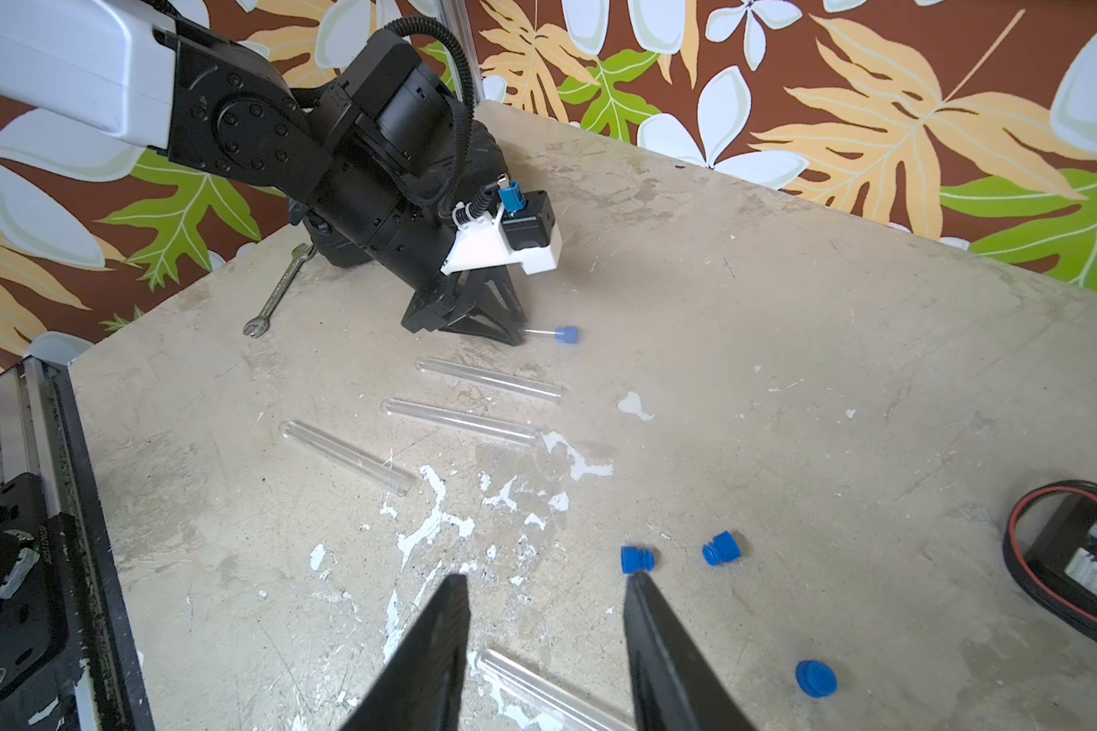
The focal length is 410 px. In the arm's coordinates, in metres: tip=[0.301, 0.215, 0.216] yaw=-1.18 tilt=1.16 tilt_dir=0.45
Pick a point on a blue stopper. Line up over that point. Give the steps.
Blue stopper: pixel (813, 673)
Going straight down, the gripper lands at: (591, 680)
Offset right in the image ≈ 0.121 m
Offset up in the image ≈ 0.001 m
Image right, in the arm's axes = (cos(yaw), sin(yaw)) = (cos(-1.18), sin(-1.18)) = (0.381, -0.925)
Image up, in the arm's axes = (-sin(yaw), cos(yaw)) = (0.925, 0.381)
Move = offset right * image right + offset up * image up = 0.121 * (0.381, -0.925) + 0.001 * (0.925, 0.381) = (0.047, -0.112) m
New position = tip + move = (0.301, 0.215) + (0.047, -0.112) = (0.348, 0.103) m
Distance to move = sqrt(0.047^2 + (-0.112)^2) = 0.121 m
Lined up already (within 0.02 m)? 0.121 >= 0.02, so no
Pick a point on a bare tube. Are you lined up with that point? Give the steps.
Bare tube: pixel (539, 389)
Going straight down, the gripper lands at: (591, 680)
Offset right in the image ≈ -0.032 m
Offset up in the image ≈ 0.197 m
Image right, in the arm's axes = (cos(yaw), sin(yaw)) = (cos(-1.18), sin(-1.18)) = (0.381, -0.925)
Image up, in the arm's axes = (-sin(yaw), cos(yaw)) = (0.925, 0.381)
Move = offset right * image right + offset up * image up = -0.032 * (0.381, -0.925) + 0.197 * (0.925, 0.381) = (0.170, 0.105) m
New position = tip + move = (0.301, 0.215) + (0.170, 0.105) = (0.471, 0.320) m
Distance to move = sqrt(0.170^2 + 0.105^2) = 0.200 m
Lined up (within 0.02 m)? 0.200 >= 0.02, so no
